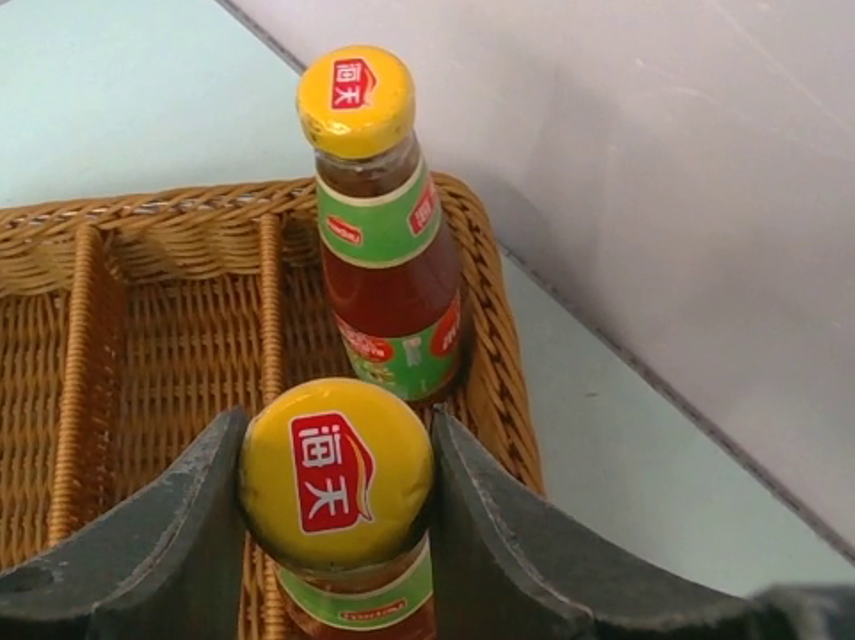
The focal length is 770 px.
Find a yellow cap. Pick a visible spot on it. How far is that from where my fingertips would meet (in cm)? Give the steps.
Where the fingertips would meet: pixel (339, 428), depth ~ 14.9 cm
Yellow cap: pixel (354, 96), depth ~ 20.9 cm
Forward = object depth - fingertip depth = 20.9 - 14.9 = 6.0 cm
Right of the fingertips ~ 0.3 cm
Down from the fingertips ~ -8.4 cm
Distance = sqrt(forward**2 + right**2 + down**2) = sqrt(6.0**2 + 0.3**2 + (-8.4)**2) = 10.3 cm
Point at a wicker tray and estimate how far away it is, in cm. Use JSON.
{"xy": [82, 322], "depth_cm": 34.2}
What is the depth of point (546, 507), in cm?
9.7
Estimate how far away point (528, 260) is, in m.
0.42
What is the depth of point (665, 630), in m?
0.04
